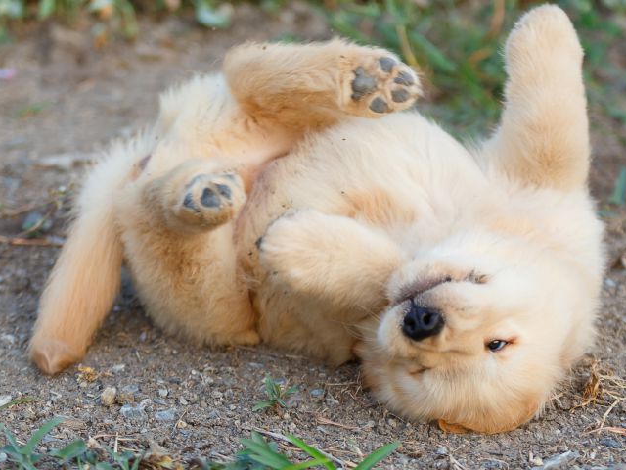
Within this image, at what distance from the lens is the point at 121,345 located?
140 inches

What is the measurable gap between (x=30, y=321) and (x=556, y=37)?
183 centimetres

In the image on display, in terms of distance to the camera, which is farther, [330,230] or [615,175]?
[615,175]

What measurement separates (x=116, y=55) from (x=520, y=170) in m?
2.52

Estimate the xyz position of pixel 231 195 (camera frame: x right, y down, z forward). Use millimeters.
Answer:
(-209, -102, 3061)

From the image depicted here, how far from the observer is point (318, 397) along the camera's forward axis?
3.26m

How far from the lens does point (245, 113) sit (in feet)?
11.9

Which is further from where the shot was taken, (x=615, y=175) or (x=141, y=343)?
(x=615, y=175)

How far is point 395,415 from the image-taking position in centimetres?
318

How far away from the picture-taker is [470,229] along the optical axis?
3244mm

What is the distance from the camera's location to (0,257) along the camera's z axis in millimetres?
4064

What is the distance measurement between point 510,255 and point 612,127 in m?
1.87

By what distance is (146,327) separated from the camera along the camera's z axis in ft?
12.1

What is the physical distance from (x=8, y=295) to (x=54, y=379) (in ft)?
2.04

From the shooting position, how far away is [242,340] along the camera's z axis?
352cm

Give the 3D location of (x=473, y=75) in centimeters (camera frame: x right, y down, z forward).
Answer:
(67, -66, 487)

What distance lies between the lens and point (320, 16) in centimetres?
547

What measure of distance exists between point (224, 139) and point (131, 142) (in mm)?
360

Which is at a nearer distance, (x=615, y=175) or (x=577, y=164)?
(x=577, y=164)

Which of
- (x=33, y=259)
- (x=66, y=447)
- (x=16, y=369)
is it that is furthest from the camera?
(x=33, y=259)

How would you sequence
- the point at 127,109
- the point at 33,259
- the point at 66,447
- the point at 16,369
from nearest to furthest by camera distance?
the point at 66,447 < the point at 16,369 < the point at 33,259 < the point at 127,109

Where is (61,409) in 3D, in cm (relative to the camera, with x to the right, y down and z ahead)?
(-66, 46, 317)

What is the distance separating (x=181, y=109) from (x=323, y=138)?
0.44 metres
